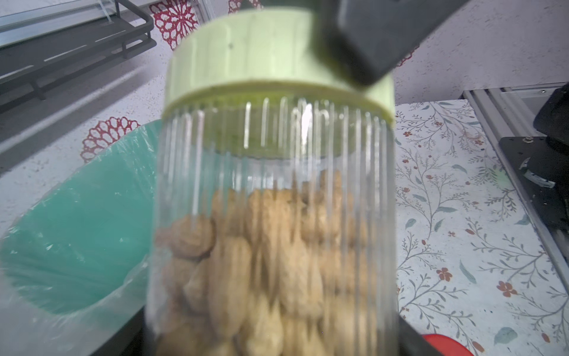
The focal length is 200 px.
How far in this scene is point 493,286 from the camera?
267mm

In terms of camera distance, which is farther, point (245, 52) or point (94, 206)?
point (94, 206)

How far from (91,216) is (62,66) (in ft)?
0.78

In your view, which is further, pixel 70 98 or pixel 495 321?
pixel 70 98

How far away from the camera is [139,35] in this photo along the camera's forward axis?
1.337 ft

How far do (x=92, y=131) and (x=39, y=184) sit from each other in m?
0.13

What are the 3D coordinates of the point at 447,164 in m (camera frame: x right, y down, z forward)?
(0.368, -0.022, 0.413)

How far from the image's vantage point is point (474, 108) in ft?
1.63

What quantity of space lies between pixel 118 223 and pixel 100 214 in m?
0.02

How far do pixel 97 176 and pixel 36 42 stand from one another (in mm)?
267

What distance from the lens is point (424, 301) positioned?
0.904ft

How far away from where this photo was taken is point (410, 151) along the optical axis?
46.2 centimetres

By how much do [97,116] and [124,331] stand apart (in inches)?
20.65

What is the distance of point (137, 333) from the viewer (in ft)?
0.21

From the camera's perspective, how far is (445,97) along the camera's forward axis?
57.8 cm

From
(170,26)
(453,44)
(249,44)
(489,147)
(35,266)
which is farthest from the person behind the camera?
(170,26)

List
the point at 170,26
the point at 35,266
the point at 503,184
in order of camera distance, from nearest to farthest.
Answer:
the point at 35,266, the point at 503,184, the point at 170,26

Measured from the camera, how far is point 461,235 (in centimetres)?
31.8

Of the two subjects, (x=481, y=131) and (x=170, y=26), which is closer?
(x=481, y=131)

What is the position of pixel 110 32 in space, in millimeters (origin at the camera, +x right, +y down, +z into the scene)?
(-320, -271, 399)

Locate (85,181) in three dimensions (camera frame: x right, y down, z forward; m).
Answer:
(-0.231, 0.006, 0.249)

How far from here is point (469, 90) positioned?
549 millimetres

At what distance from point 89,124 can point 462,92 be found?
941 mm
